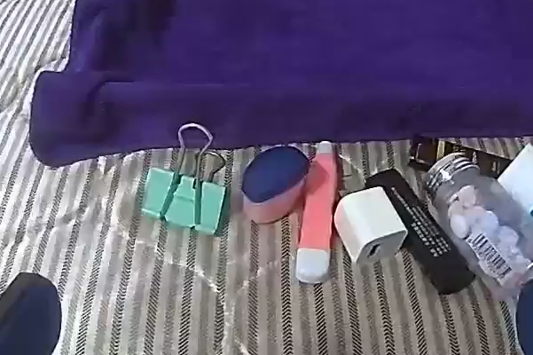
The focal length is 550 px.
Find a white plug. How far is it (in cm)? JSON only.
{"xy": [368, 226], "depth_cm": 25.8}
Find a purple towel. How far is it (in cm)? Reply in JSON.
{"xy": [326, 38], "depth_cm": 38.9}
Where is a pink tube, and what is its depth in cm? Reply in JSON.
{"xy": [319, 216], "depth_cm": 27.7}
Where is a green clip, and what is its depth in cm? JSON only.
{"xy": [187, 196], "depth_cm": 27.6}
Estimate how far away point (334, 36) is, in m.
0.39
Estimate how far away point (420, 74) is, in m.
0.37
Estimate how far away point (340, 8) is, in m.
0.42
